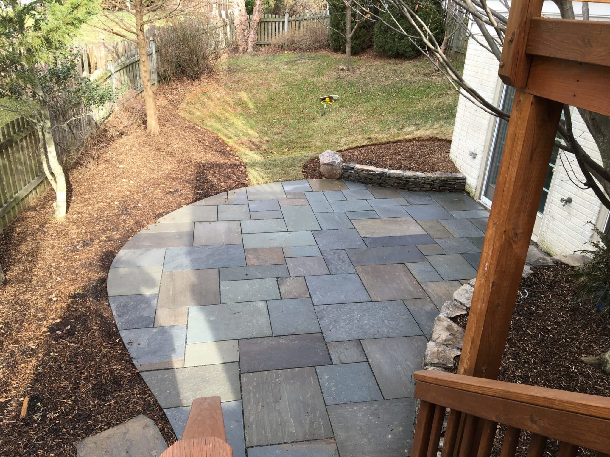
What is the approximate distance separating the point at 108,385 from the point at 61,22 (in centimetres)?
362

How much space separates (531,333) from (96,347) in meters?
3.42

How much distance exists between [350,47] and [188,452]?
49.8ft

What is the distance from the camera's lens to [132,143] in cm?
824

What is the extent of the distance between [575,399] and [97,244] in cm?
526

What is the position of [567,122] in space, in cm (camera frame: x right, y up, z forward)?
(144, 58, 262)

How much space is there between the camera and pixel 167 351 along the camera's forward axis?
12.7 feet

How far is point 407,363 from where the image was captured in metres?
3.82

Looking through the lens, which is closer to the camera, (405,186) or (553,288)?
(553,288)

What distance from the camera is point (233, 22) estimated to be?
18.1 metres

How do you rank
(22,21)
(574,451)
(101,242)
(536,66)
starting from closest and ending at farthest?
(574,451)
(536,66)
(22,21)
(101,242)

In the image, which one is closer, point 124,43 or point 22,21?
point 22,21

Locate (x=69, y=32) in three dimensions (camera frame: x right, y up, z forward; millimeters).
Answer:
(-2423, 2021, 4930)

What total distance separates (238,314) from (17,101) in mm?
3595

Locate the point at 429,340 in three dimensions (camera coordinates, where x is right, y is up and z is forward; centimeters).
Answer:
(98, -88, 378)

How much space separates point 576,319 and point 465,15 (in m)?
2.69

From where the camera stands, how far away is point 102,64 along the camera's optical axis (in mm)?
8469

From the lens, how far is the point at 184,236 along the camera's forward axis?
5.91 meters

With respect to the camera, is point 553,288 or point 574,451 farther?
point 553,288

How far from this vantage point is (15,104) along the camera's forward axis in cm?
741

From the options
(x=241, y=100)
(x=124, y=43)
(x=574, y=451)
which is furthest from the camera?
(x=241, y=100)

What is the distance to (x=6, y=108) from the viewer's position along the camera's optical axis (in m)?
5.11

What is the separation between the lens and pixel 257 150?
966 centimetres
